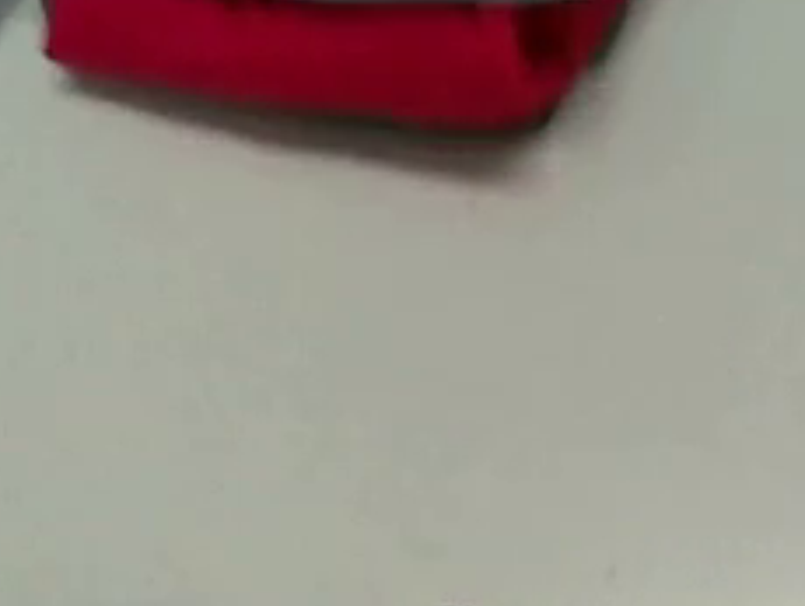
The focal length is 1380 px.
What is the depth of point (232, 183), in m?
0.496
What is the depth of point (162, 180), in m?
0.502
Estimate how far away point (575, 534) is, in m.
0.414
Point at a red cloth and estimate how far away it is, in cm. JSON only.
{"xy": [414, 61], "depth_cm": 44.4}
